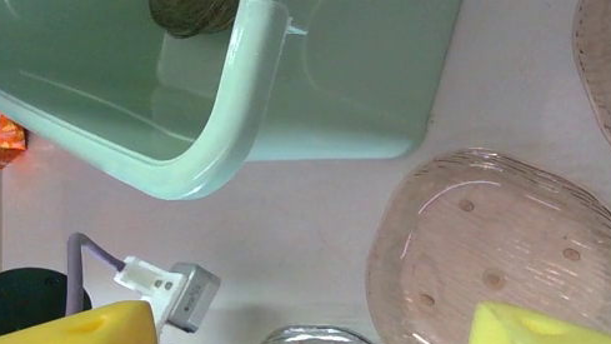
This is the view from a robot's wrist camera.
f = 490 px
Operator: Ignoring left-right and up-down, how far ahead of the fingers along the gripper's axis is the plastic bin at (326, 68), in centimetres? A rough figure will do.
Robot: approx. 14 cm
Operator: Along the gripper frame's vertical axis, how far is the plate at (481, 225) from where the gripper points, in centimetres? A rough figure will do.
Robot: down by 10 cm
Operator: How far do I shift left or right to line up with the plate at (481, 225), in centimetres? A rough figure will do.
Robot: right by 10 cm
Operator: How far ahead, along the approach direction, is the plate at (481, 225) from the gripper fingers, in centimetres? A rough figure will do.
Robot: approx. 17 cm
